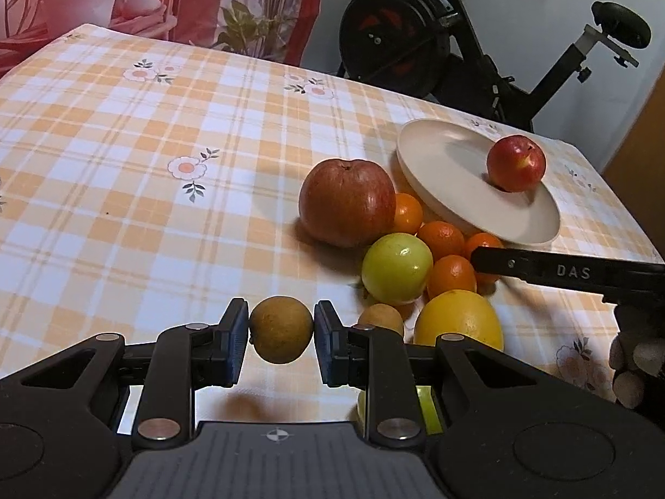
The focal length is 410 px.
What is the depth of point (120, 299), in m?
0.22
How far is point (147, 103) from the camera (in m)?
0.38
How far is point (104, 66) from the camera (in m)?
0.42
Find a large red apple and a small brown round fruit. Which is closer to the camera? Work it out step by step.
Large red apple: at (346, 199), depth ≈ 25.5 cm
Small brown round fruit: at (282, 326), depth ≈ 14.4 cm
Comparison: 14.4 < 25.5
Closer to the camera: small brown round fruit
